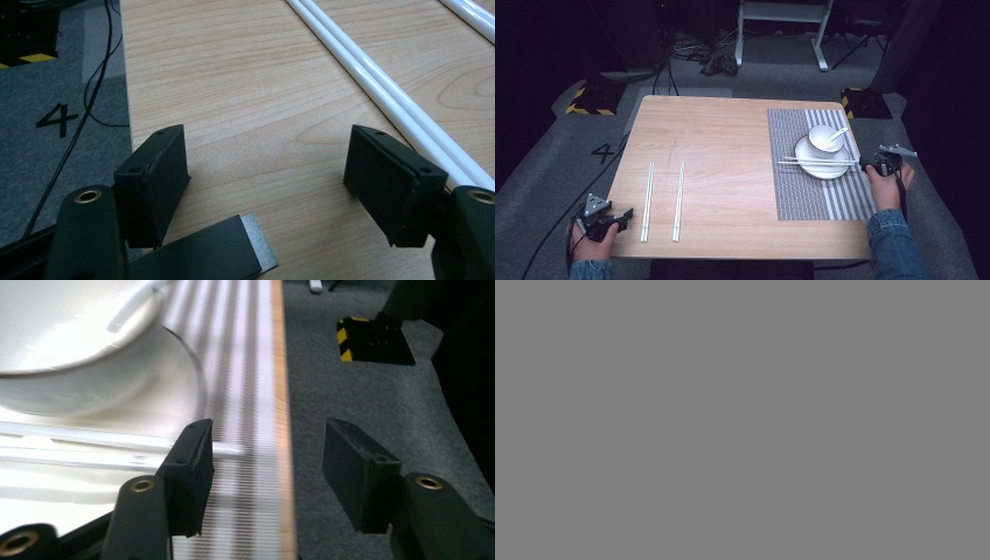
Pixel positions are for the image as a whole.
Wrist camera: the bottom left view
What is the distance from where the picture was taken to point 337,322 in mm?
1333

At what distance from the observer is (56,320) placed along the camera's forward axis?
171mm

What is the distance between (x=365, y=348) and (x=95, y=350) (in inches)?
49.78

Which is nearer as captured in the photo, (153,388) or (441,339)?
(153,388)

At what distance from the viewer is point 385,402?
1.039m

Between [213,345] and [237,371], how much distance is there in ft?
0.132

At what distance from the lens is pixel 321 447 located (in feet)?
3.005

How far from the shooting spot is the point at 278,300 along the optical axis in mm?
284

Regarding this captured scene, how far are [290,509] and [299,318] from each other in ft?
4.429

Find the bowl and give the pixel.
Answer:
[70, 332]

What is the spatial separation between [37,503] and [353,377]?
1.156 meters

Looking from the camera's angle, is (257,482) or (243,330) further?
(243,330)

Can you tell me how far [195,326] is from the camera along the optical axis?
24.8 cm

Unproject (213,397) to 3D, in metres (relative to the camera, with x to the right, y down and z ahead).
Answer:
(-0.027, -0.018, 0.200)

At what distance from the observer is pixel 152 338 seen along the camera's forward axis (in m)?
0.142

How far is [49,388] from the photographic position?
11.5 centimetres

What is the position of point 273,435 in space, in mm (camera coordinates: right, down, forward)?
(19, 12, 184)

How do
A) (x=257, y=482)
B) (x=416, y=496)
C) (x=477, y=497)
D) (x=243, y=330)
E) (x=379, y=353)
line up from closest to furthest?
(x=416, y=496) → (x=257, y=482) → (x=243, y=330) → (x=477, y=497) → (x=379, y=353)
